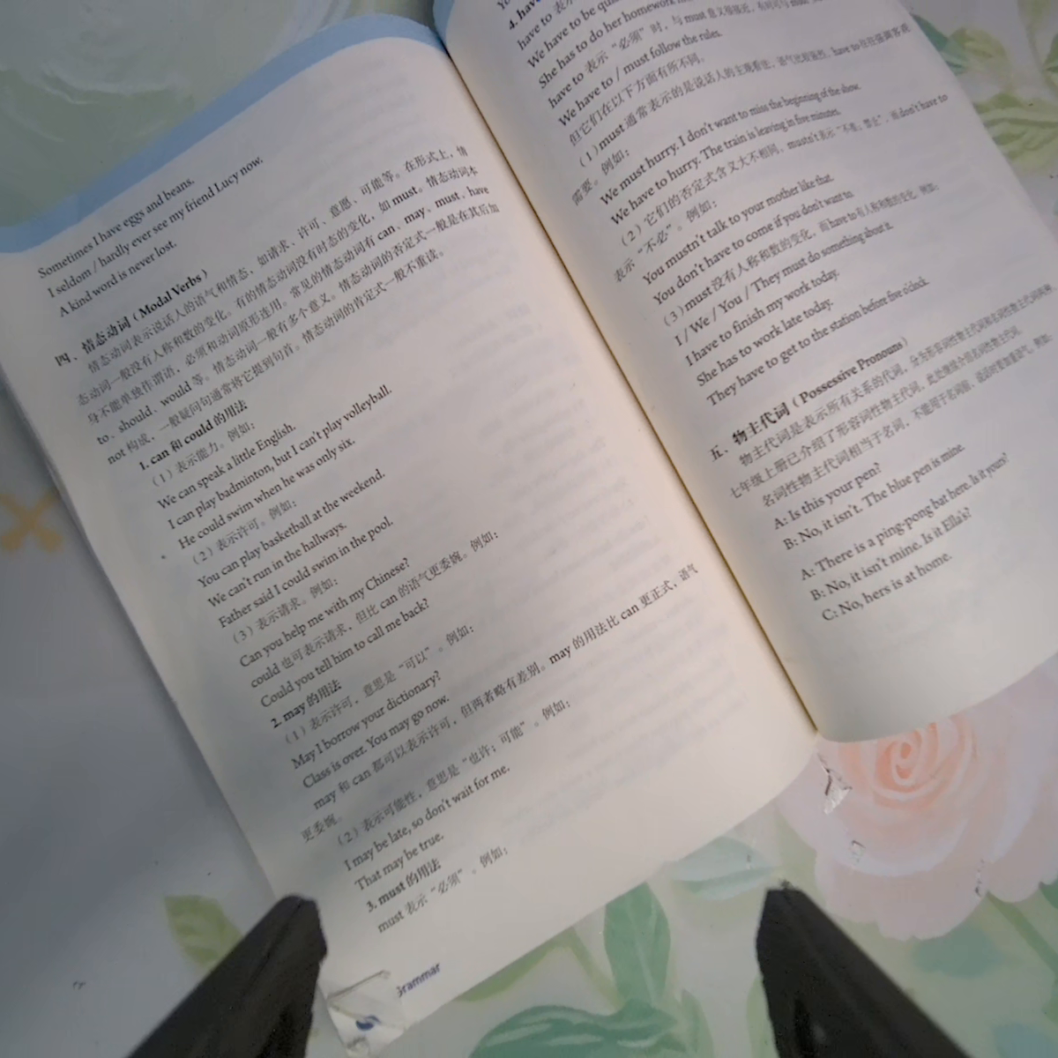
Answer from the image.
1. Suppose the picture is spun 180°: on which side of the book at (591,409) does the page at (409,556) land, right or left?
right
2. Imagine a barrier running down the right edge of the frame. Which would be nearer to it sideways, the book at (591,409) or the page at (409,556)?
the book
